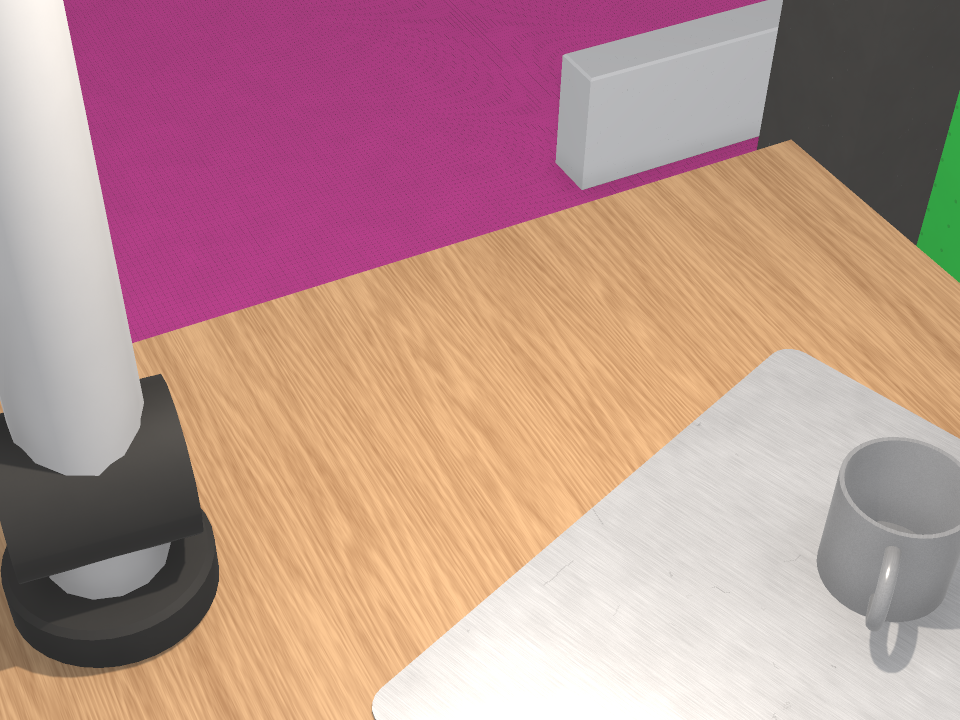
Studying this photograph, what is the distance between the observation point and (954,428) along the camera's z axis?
3.439 ft

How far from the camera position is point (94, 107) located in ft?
8.786

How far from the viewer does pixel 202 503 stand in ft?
3.223

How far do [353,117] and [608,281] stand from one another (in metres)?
1.591

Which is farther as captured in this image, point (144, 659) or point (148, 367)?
point (148, 367)

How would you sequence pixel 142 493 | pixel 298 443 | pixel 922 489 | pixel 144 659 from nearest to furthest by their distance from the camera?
pixel 142 493 → pixel 144 659 → pixel 922 489 → pixel 298 443

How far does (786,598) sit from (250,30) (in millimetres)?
2201

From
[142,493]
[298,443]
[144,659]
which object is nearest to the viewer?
[142,493]

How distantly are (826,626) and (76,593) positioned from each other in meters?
0.454

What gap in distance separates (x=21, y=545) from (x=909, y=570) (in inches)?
20.13

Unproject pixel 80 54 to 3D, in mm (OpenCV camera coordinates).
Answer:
(-754, -576, 2808)

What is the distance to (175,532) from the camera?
0.852 meters

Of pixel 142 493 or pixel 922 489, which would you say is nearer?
pixel 142 493

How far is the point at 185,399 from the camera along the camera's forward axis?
1.054m

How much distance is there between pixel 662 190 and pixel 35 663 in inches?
25.22

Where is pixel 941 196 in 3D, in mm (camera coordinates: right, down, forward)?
(455, -161, 1468)

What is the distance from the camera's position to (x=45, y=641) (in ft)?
2.867

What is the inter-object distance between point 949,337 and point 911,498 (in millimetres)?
211

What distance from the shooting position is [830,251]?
3.914ft

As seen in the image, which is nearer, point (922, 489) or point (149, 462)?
point (149, 462)

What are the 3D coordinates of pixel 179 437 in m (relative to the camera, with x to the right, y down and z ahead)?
(-0.168, 0.043, 0.832)

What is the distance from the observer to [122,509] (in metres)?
0.824

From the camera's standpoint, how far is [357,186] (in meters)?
2.518
